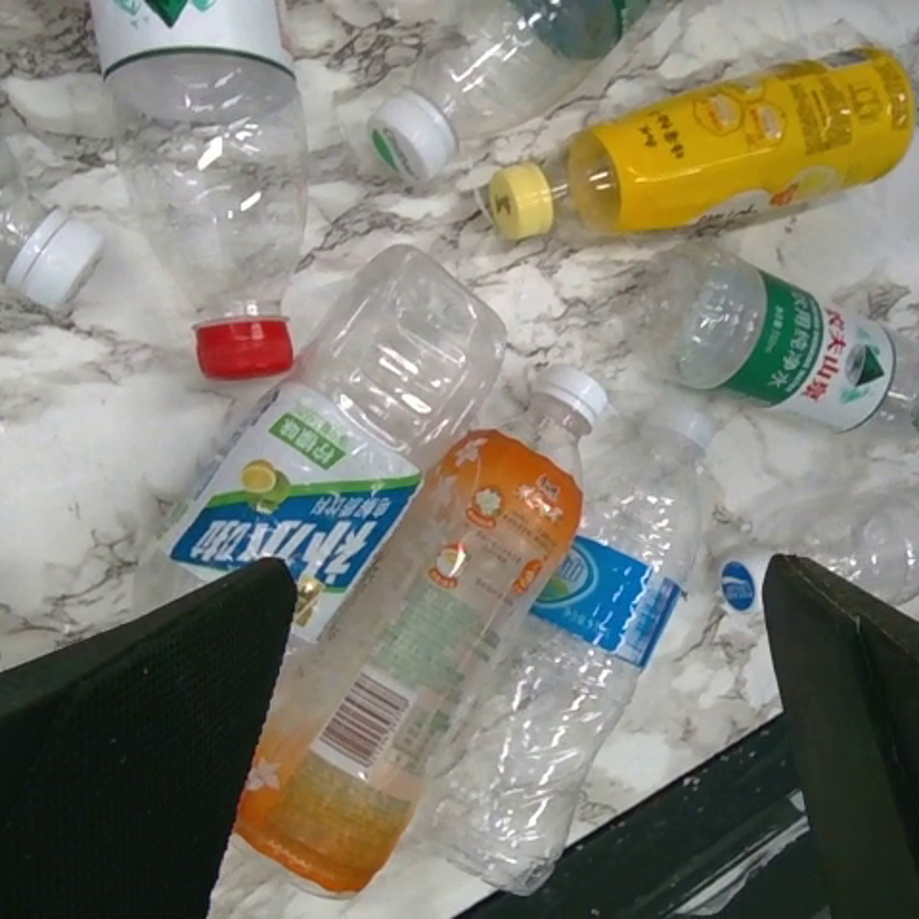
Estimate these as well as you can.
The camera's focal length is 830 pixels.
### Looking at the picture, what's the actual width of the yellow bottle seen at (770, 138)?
~55 millimetres

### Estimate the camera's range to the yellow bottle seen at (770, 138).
~376 millimetres

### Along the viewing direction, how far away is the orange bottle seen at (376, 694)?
~297 millimetres

